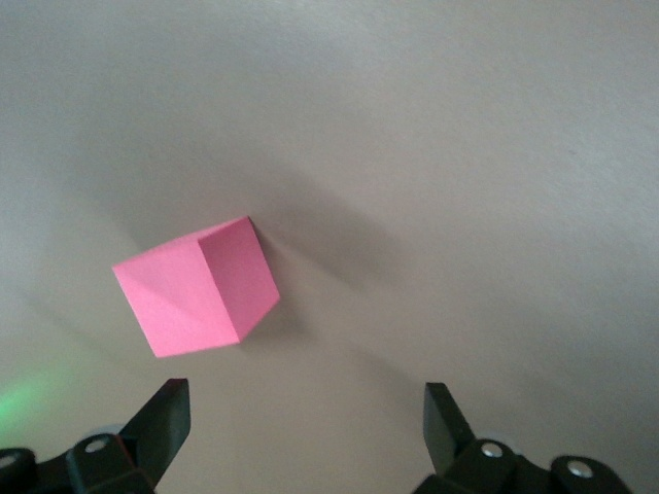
Input: Suppose you drive the end effector forward by 90 mm. Would you still come up short of the crimson block? Return a boolean.
Output: False
Input: Does the hand's line of travel pass the crimson block at a distance of 40 mm or less? Return a boolean.
Output: False
